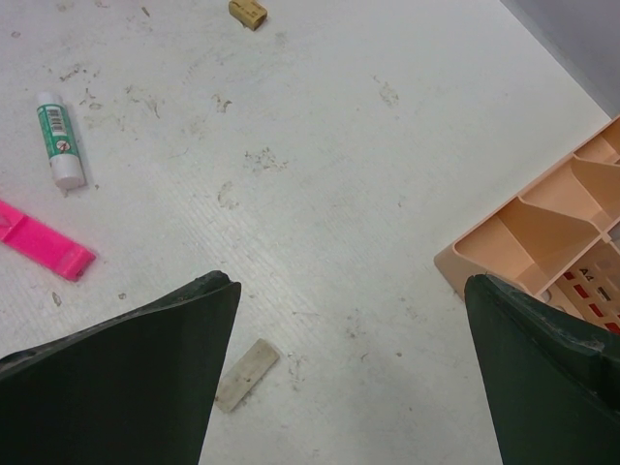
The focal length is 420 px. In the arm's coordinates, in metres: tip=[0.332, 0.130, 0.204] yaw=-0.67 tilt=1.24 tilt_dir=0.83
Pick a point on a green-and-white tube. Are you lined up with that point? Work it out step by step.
Green-and-white tube: at (54, 120)
Where the gripper would land if lowered straight down: (305, 341)
Error right in the image ≈ -0.208 m
Error up in the image ≈ 0.164 m
Image right, in the arm's axes = (cos(yaw), sin(yaw)) = (cos(-0.67), sin(-0.67)) = (0.784, -0.621)
Image up, in the arm's axes = (-sin(yaw), cos(yaw)) = (0.621, 0.784)
Move = error right × image right + error up × image up = -0.208 × (0.784, -0.621) + 0.164 × (0.621, 0.784) = (-0.061, 0.258) m
Goal = tip + move = (0.332, 0.130) + (-0.061, 0.258) = (0.271, 0.388) m
Length of the move = √((-0.061)² + 0.258²) = 0.265 m
Lined up (within 0.02 m)? 0.265 ≥ 0.02, so no
